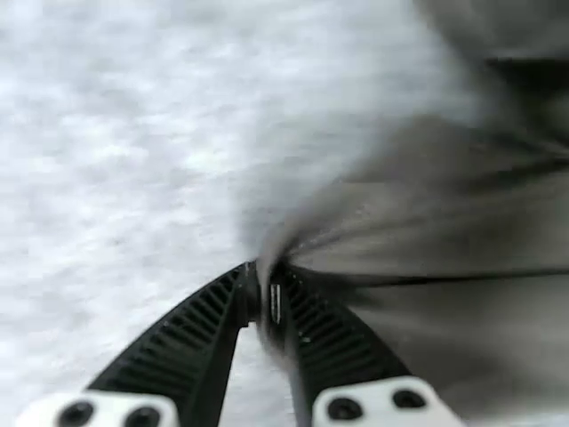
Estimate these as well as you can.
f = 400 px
Q: Which object lies further away from the lens, point (157, 146) or point (361, 370)?
A. point (361, 370)
B. point (157, 146)
A: B
Q: Give me the depth of point (17, 280).
A. 7.8 cm
B. 4.5 cm
C. 13.5 cm
D. 23.4 cm
A: C
Q: In terms of distance from the camera, by what margin does point (385, 213) exceed point (231, 52)?
A: 2.4 cm.
Q: depth from camera for point (316, 349)
A. 19.5 cm
B. 9.0 cm
A: B
Q: Distance of point (231, 52) relative to point (17, 280)?
A. 7.4 cm
B. 10.4 cm
A: B
Q: Estimate the distance from the camera to point (140, 174).
A. 24.2 cm
B. 11.4 cm
A: B
